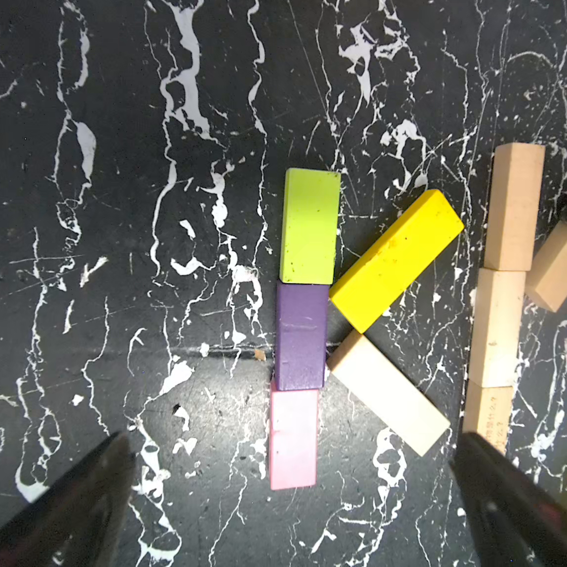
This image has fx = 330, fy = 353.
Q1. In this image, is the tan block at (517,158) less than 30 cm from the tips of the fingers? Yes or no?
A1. yes

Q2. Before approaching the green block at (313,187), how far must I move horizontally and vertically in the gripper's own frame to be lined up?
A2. 0.8 cm right, then 4.1 cm up

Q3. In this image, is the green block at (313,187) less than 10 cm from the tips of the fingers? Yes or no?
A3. no

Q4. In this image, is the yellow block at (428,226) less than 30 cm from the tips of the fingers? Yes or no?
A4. yes

